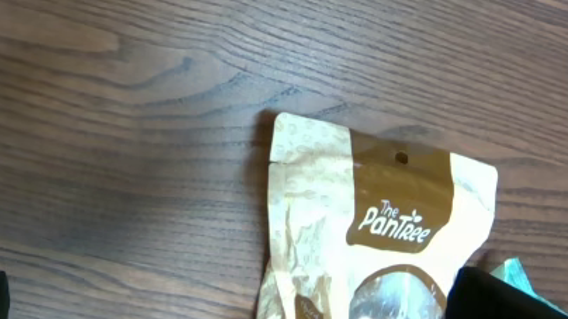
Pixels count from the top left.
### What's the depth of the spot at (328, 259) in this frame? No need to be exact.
about 24 cm

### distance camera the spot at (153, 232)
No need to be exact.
about 25 cm

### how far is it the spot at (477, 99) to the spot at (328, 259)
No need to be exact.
about 14 cm

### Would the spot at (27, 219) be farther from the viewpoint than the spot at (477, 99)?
no

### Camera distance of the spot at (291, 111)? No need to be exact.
about 26 cm

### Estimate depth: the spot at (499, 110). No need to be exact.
about 30 cm

